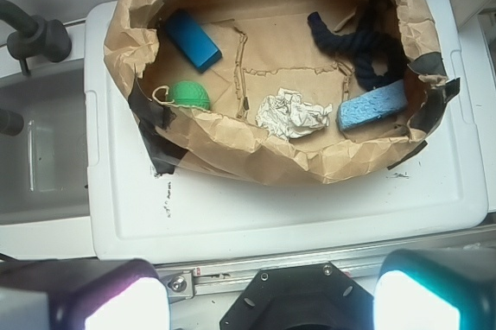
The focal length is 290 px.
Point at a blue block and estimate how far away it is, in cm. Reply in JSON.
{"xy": [383, 102], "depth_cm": 27.3}
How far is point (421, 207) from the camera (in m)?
0.294
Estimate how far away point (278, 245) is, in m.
0.295
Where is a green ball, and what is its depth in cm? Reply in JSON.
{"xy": [187, 93], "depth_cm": 27.2}
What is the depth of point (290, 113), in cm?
27.5
